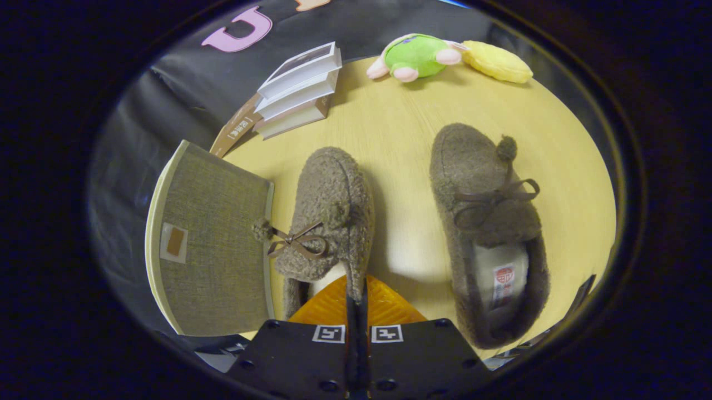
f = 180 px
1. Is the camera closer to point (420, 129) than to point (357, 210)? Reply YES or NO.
NO.
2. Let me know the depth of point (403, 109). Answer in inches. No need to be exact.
Around 10 inches.
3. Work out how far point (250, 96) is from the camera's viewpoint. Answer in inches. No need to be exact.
Around 23 inches.
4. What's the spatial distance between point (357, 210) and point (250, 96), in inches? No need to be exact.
Around 35 inches.
